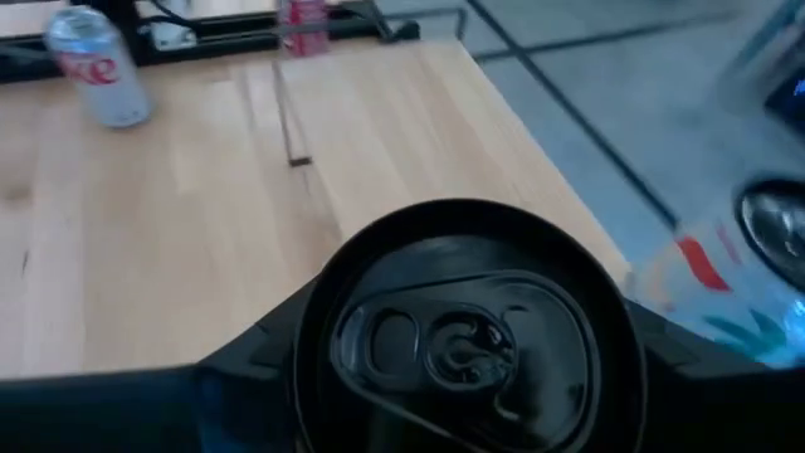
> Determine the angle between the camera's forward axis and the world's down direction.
34°
